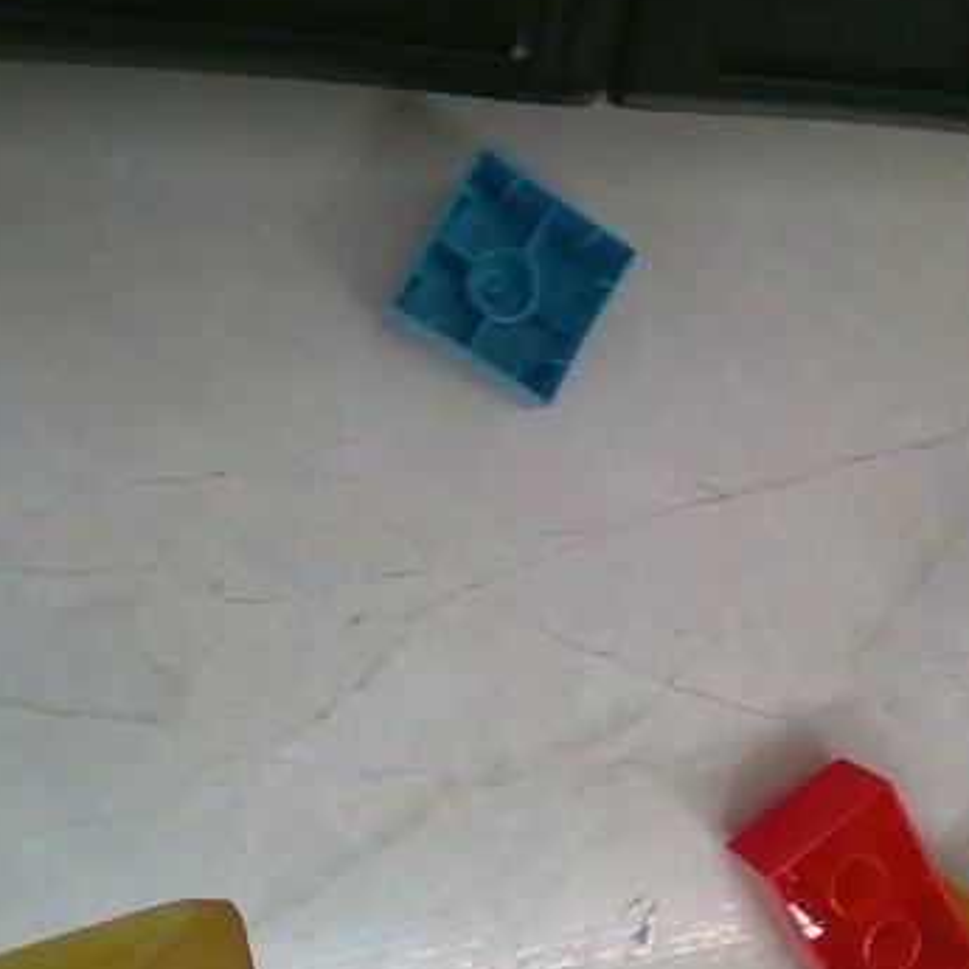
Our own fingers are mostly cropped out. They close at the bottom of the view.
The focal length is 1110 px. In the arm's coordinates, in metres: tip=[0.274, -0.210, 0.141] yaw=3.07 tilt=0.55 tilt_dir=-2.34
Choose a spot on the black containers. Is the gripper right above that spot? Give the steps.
Black containers: pixel (259, 7)
Where the gripper would land: (399, 706)
Error right in the picture ≈ -0.025 m
Error up in the picture ≈ 0.111 m
Picture right, in the arm's axes = (cos(yaw), sin(yaw)) = (cos(3.07), sin(3.07)) = (-0.997, 0.072)
Picture up, in the arm's axes = (-sin(yaw), cos(yaw)) = (-0.072, -0.997)
Move = error right * picture right + error up * picture up = -0.025 * (-0.997, 0.072) + 0.111 * (-0.072, -0.997) = (0.017, -0.112) m
New position = tip + move = (0.274, -0.210) + (0.017, -0.112) = (0.291, -0.322) m
Distance to move = sqrt(0.017^2 + (-0.112)^2) = 0.113 m
Lined up (within 0.02 m)? 0.113 >= 0.02, so no
